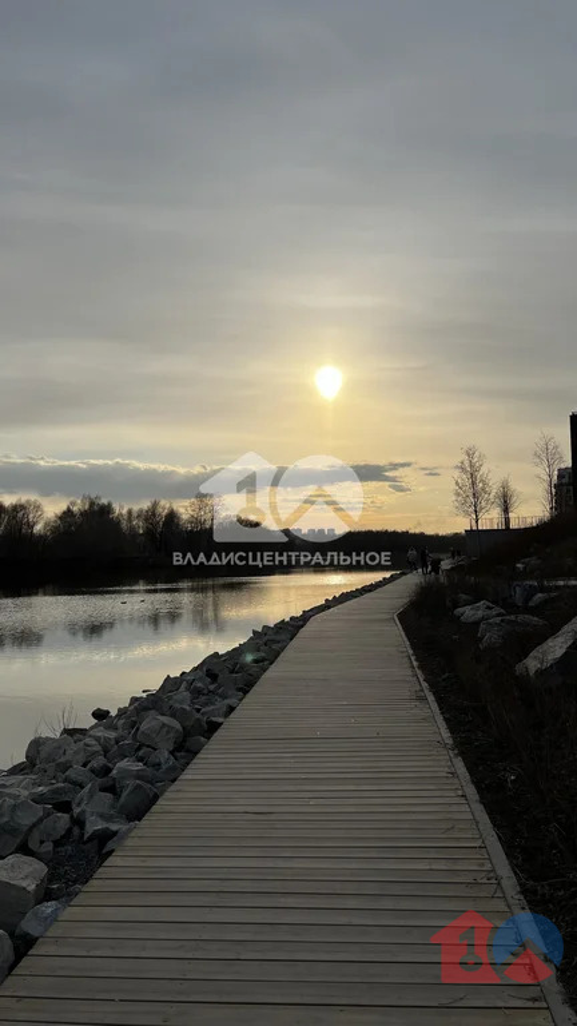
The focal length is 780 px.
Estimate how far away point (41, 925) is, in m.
3.14
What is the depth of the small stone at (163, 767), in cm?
584.8
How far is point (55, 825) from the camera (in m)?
4.67
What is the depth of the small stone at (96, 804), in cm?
496.1
